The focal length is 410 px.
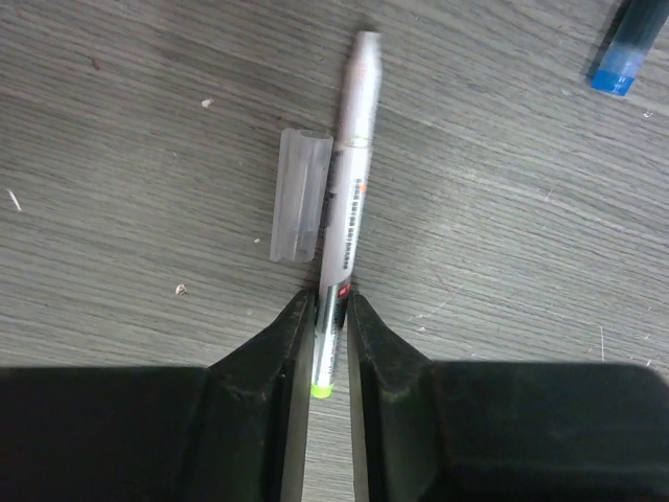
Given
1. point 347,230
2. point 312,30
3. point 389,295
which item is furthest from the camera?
point 389,295

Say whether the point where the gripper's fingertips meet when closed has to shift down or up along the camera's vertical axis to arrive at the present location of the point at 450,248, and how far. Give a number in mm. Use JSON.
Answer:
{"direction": "up", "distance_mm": 18}

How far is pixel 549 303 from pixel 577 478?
0.143 meters

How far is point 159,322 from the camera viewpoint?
152 mm

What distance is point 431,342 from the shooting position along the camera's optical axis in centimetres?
16.3

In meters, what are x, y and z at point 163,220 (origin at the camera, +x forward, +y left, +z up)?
(0.132, 0.055, 0.011)

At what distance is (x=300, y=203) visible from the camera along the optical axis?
121 millimetres

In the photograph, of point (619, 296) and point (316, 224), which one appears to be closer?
point (316, 224)

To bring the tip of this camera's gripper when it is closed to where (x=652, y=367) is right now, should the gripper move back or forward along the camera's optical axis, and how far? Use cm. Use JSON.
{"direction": "forward", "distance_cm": 2.8}

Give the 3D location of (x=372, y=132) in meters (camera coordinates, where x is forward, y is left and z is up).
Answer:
(0.122, -0.011, 0.036)

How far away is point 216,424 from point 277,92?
0.326 ft

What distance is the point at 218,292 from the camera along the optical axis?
0.146m

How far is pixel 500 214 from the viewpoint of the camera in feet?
0.452

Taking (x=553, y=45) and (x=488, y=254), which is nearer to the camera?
(x=553, y=45)

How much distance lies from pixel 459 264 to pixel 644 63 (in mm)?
80

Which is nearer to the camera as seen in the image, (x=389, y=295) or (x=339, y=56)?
(x=339, y=56)

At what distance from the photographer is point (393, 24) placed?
0.109 m

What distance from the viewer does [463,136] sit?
124 mm

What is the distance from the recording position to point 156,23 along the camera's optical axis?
0.347 feet

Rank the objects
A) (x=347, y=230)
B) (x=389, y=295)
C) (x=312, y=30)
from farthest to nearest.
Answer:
(x=389, y=295) → (x=347, y=230) → (x=312, y=30)

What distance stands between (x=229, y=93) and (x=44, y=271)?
90 millimetres

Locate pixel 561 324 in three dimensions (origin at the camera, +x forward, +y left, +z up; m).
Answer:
(0.163, -0.091, -0.029)

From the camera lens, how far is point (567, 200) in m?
0.137

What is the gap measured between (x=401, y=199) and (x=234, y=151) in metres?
0.054

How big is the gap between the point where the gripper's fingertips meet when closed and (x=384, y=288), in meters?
0.021

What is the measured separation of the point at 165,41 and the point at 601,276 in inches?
6.51

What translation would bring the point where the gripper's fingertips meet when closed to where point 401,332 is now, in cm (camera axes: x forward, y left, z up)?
(1.0, -2.8, -1.4)
